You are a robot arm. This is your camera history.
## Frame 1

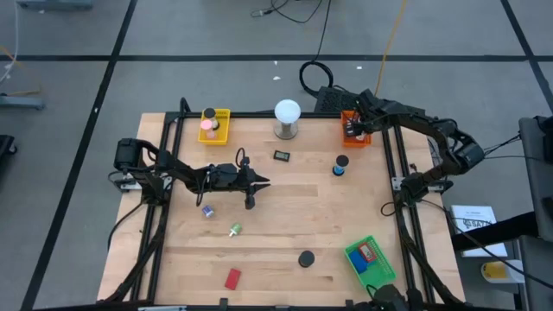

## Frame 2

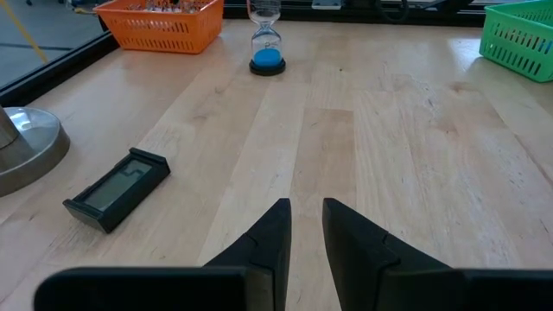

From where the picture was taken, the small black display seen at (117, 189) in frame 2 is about 189 mm away.
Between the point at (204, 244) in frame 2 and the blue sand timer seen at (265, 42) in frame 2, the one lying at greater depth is the blue sand timer seen at (265, 42) in frame 2.
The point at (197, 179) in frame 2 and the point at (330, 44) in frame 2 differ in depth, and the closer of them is the point at (197, 179) in frame 2.
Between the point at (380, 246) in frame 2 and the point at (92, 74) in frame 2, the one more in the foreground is the point at (380, 246) in frame 2.
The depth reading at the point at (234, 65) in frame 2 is 363 mm.
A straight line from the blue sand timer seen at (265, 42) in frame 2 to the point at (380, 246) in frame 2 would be 313 mm long.
